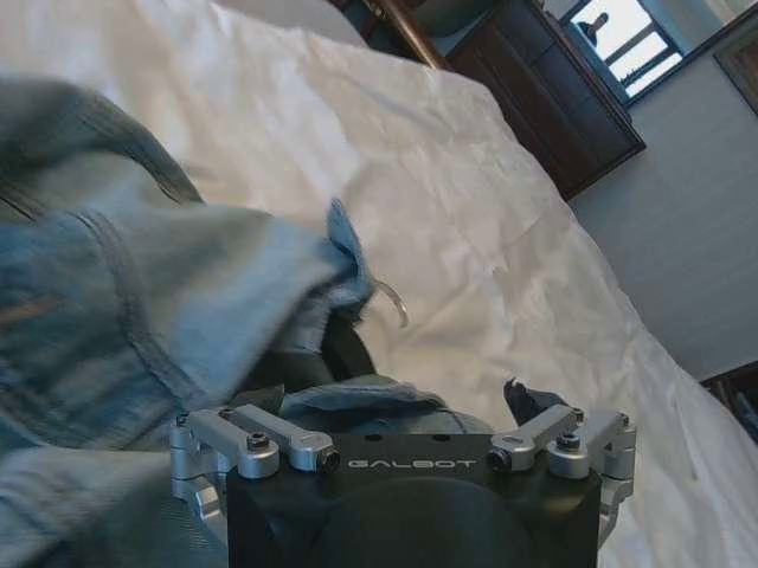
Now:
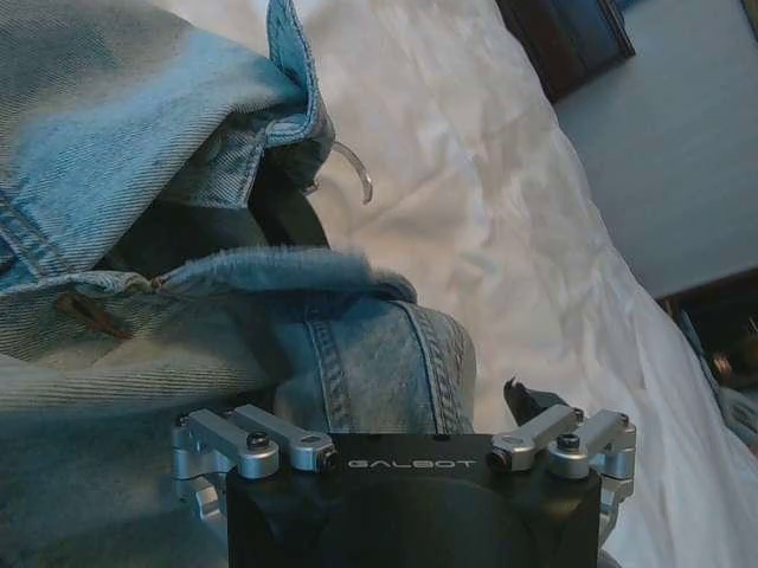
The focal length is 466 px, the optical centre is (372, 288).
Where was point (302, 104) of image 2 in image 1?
[353, 270]
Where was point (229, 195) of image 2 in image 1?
[306, 343]
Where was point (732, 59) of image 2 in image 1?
[742, 144]
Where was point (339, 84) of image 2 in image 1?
[374, 227]
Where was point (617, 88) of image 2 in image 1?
[634, 176]
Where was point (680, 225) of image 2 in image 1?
[722, 301]
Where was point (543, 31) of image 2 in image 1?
[554, 134]
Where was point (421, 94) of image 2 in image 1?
[442, 223]
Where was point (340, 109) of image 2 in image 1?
[376, 248]
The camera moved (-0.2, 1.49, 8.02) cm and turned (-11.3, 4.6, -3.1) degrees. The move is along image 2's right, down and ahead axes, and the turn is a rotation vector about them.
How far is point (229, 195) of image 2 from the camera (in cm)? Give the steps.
In image 1: (306, 343)
Lens distortion: small
Corrected for the turn = (306, 343) rotated by (11.3, -4.6, 3.1) degrees = (267, 246)
Shift in y = 246 − 195 = 51 px
Pixels from centre = 246 − 288 = -42 px
Depth = (focal length × move down − pixels from centre × move ahead) ÷ shift = (466 × 1.49 − (-42) × 8.02) ÷ 51 = (694.34 − (-336.84)) ÷ 51 = 1031.18 ÷ 51 = 20.2 cm
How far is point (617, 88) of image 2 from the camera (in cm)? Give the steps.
In image 1: (634, 176)
Lens distortion: small
Corrected for the turn = (634, 176) rotated by (11.3, -4.6, 3.1) degrees = (610, 94)
Shift in x = 610 − 617 = -7 px, too small to triangulate
Depth ≈ 286.4 cm
